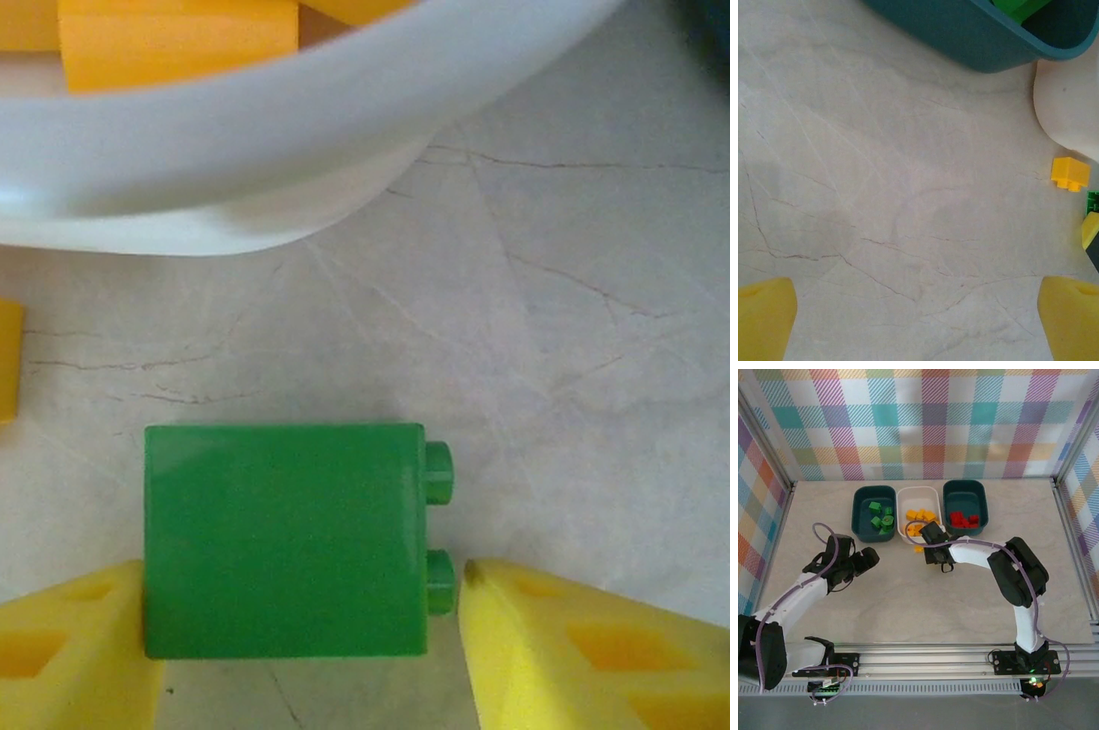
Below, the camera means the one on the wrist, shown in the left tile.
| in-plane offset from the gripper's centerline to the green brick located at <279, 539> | 0.5 centimetres to the left, then 1.7 centimetres up. |
